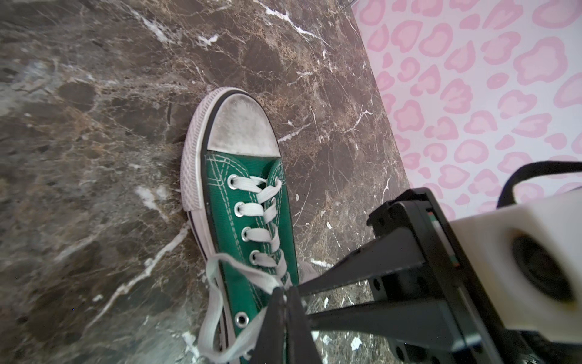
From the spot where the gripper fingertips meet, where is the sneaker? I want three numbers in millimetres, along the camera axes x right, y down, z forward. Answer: -31, -39, 44
